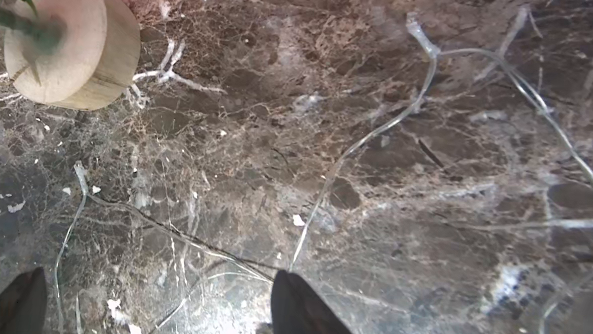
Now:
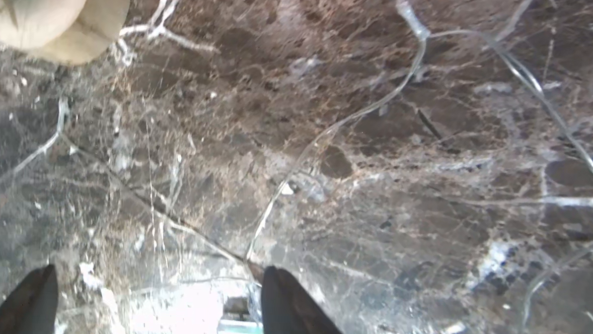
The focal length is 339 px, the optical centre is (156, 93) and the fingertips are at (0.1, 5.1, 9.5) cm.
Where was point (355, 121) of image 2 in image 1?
[359, 153]
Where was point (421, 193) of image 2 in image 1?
[428, 220]
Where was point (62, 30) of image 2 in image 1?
[80, 85]
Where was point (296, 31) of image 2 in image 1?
[296, 70]
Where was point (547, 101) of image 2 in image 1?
[552, 121]
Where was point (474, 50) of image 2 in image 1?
[467, 81]
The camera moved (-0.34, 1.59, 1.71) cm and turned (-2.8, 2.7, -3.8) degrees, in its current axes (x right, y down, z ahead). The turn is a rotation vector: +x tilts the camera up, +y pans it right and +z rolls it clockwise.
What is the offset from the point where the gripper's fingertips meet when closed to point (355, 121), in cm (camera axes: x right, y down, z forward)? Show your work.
Same point in image 1: (359, 153)
Lens distortion: small, but non-square pixels can throw off triangulation
Depth by eye: about 18.8 cm
Right of the camera = (x - centre x) * depth / focal length = (355 - 156) * 18.8 / 339 = 11.0 cm
Down from the camera = (y - centre y) * depth / focal length = (121 - 93) * 18.8 / 339 = 1.6 cm
From the fingertips = (right, down, depth) - fingertips = (11.0, 1.6, 18.8) - (0.1, 5.1, 9.5) = (10.9, -3.5, 9.3) cm
Between the fingers? no
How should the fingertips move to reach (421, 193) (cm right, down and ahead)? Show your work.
Same point in image 1: (428, 220)
Lens distortion: small
Corrected for the turn = (428, 220) rotated by (2.8, -2.7, 3.8) degrees = (390, 214)
Parallax in x = 390 - 421 = -31 px
Pixels from centre = 390 - 156 = 234 px
Depth = (focal length * move right - pixels from centre * move ahead) / parallax = (339 * (-0.34) - 234 * 1.71) / (-31) = (-115.26 - 400.14) / (-31) = -515.4 / (-31) = 16.6 cm
Right of the camera: about 13.0 cm
Down from the camera: about 4.6 cm
From the fingertips = (right, down, depth) - fingertips = (13.0, 4.6, 16.6) - (0.1, 5.1, 9.5) = (12.9, -0.5, 7.1) cm
Between the fingers? no
